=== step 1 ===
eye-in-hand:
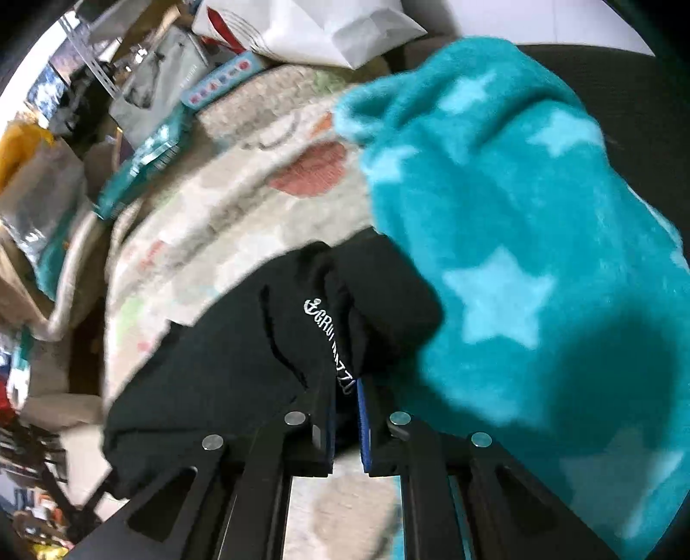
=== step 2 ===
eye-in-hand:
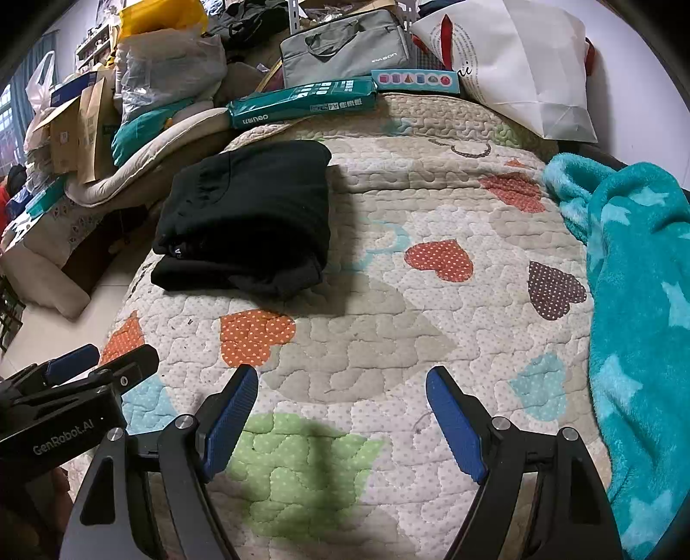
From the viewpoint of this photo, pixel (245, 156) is 0.25 metres away.
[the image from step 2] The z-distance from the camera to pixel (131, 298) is 0.23 metres.
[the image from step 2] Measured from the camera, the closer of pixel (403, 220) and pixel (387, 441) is pixel (387, 441).
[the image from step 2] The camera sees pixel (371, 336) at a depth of 0.19 metres.
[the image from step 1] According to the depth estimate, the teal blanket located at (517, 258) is 0.10 metres from the camera.
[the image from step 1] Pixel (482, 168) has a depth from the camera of 0.13 metres.
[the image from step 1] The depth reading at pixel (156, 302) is 0.33 metres.
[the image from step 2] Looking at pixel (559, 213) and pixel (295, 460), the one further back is pixel (559, 213).
